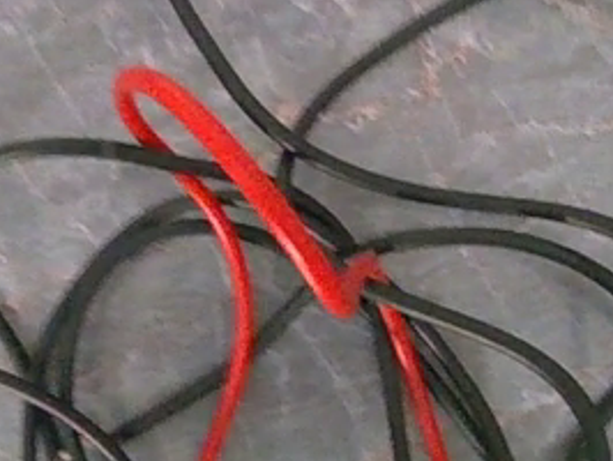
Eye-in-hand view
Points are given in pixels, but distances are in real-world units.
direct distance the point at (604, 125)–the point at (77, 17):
10.6 cm.
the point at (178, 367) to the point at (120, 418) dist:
1.6 cm.
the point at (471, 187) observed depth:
18.0 cm.
